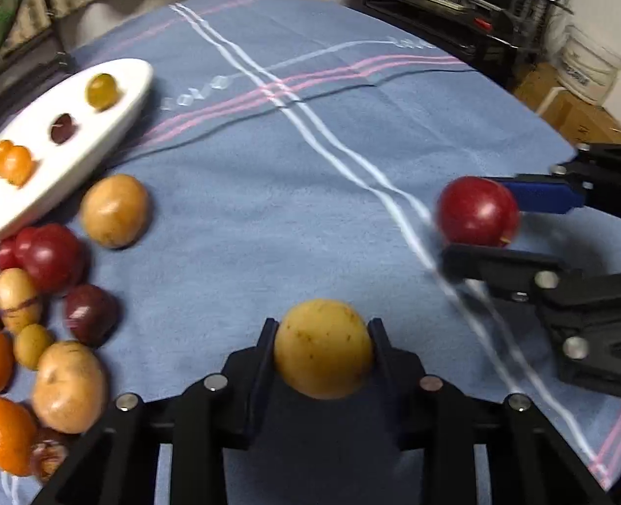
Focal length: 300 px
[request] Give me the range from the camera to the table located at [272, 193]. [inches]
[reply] I'd estimate 6.6 in.
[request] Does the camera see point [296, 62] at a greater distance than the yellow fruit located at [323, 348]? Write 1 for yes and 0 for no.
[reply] 1
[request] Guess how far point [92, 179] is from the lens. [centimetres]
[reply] Its depth is about 17.9 cm.
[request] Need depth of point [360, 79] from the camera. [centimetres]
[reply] Estimated at 22.8 cm.
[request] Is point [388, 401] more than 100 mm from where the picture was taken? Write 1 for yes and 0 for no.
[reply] 0
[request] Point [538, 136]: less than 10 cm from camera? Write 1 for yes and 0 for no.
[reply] 0
